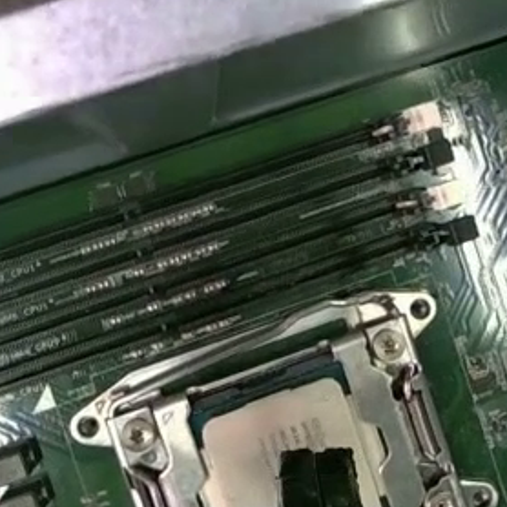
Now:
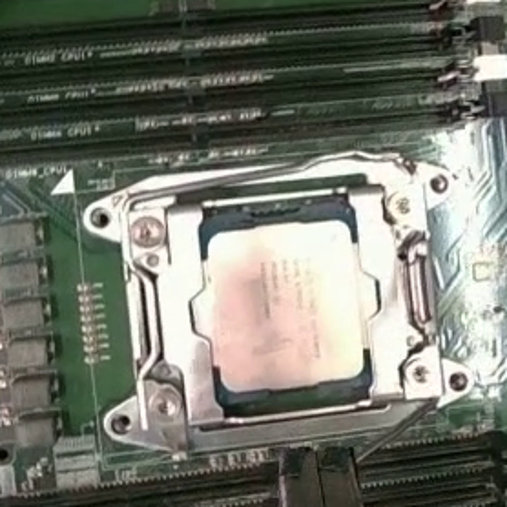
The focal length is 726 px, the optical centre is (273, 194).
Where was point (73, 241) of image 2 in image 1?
[67, 456]
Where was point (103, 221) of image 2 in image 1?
[91, 428]
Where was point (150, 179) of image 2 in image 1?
[129, 375]
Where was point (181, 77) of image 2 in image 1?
[136, 265]
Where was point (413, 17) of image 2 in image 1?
[357, 148]
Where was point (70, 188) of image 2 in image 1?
[51, 403]
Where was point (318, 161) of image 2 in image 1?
[294, 319]
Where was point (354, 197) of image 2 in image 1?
[338, 348]
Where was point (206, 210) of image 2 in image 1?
[192, 397]
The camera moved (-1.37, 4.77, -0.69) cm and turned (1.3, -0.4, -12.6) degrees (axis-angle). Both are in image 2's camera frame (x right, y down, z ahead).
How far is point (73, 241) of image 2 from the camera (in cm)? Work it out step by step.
Same point in image 1: (67, 456)
Lens distortion: small
With the camera's turn undone = (67, 456) rotated by (-1.3, 0.4, 12.6) degrees = (17, 423)
Disparity in y = 423 - 241 = 182 px
Pixels from centre = 423 - 194 = 229 px
Depth = (focal length * move down - pixels from centre * move ahead) / disparity = (726 * 4.77 - 229 * (-0.69)) / 182 = (3463.02 - (-158.01)) / 182 = 3621.03 / 182 = 19.9 cm
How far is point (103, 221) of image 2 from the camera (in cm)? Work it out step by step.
Same point in image 1: (91, 428)
Lens distortion: small
With the camera's turn undone = (91, 428) rotated by (-1.3, 0.4, 12.6) degrees = (46, 401)
Disparity in y = 401 - 221 = 180 px
Pixels from centre = 401 - 194 = 207 px
Depth = (focal length * move down - pixels from centre * move ahead) / disparity = (726 * 4.77 - 207 * (-0.69)) / 180 = (3463.02 - (-142.83)) / 180 = 3605.85 / 180 = 20.0 cm
